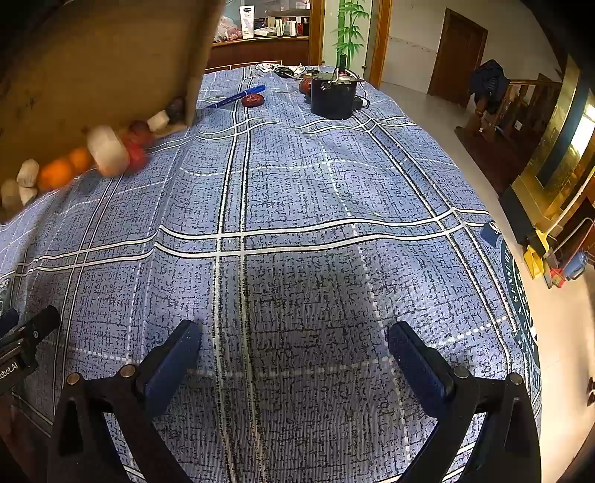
**Ranking point (132, 172) and point (305, 359) by distance from the camera, which comes out farther? Tell me briefly.**
It would be point (132, 172).

**How far does point (306, 393) sit from point (241, 327)? Round it. Tell me briefly.**
Roughly 2 inches.

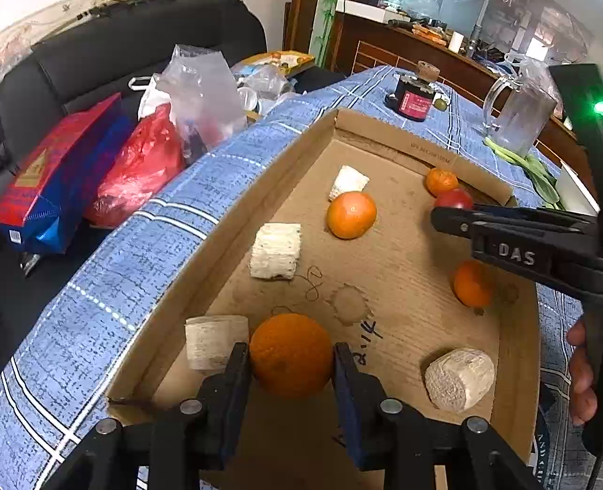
**Ranking point (107, 436) and point (245, 259) by distance from the camera, which comes out farther? Tell me briefly.**
It would be point (245, 259).

**How far does point (222, 282) sit from point (526, 170)? Round it. Tell me briefly.**
Roughly 19 inches.

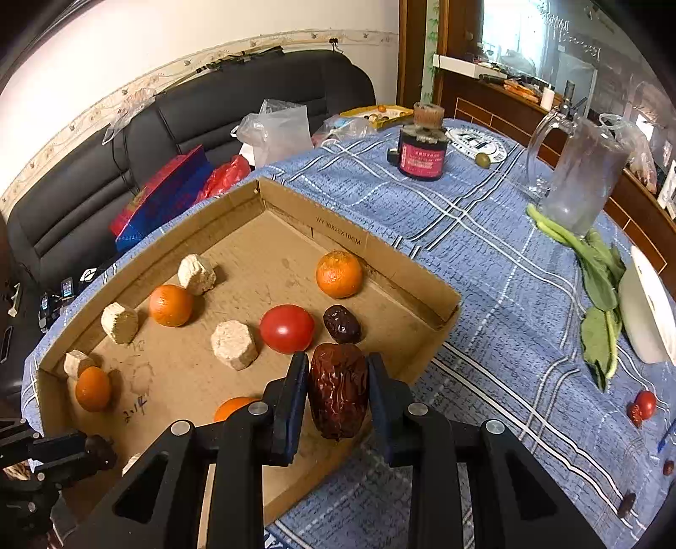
**Ranking point (514, 464) and point (162, 181) by distance from the camera, which comes out farther? Tell me briefly.**
It would be point (162, 181).

**How far does point (480, 194) sit from point (233, 200)? Round it. Tell me briefly.**
Roughly 11 inches.

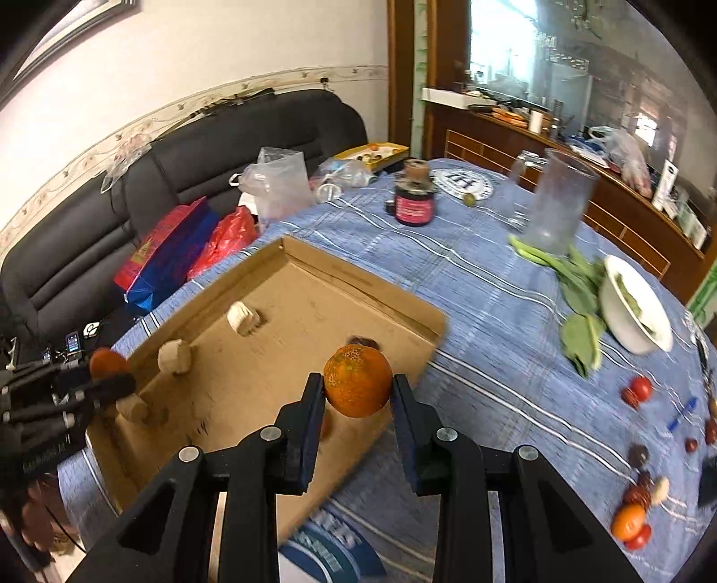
**Ranking point (380, 294) and point (360, 538) by distance from the camera, which comes out farther? Tell me briefly.**
It would be point (380, 294).

**How far does point (380, 294) sit from point (164, 316)? Round it. Tell me briefly.**
Roughly 9 inches.

